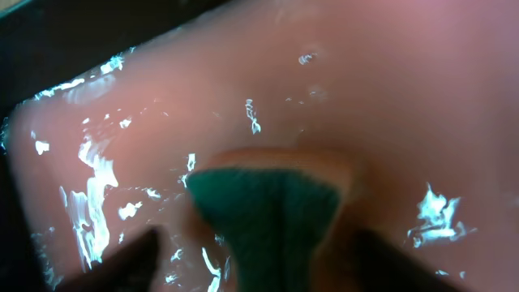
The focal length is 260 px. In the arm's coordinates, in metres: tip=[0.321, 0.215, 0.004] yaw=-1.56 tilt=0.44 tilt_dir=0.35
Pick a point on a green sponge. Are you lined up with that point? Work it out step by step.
Green sponge: at (268, 207)
Where the gripper would land: (257, 239)
Gap right in the picture ≈ 0.005 m
Gap up in the picture ≈ 0.015 m
Picture right, in the arm's axes = (cos(yaw), sin(yaw)) = (cos(-1.56), sin(-1.56)) = (0.011, -1.000)
Picture up, in the arm's axes = (-sin(yaw), cos(yaw)) = (1.000, 0.011)
Move = gap right × picture right + gap up × picture up = 0.005 × (0.011, -1.000) + 0.015 × (1.000, 0.011) = (0.015, -0.005) m
Target = tip + move = (0.321, 0.215) + (0.015, -0.005) = (0.336, 0.210) m
Distance to move = √(0.015² + (-0.005)²) = 0.016 m
Lined up (within 0.02 m)? 0.016 < 0.02, so yes
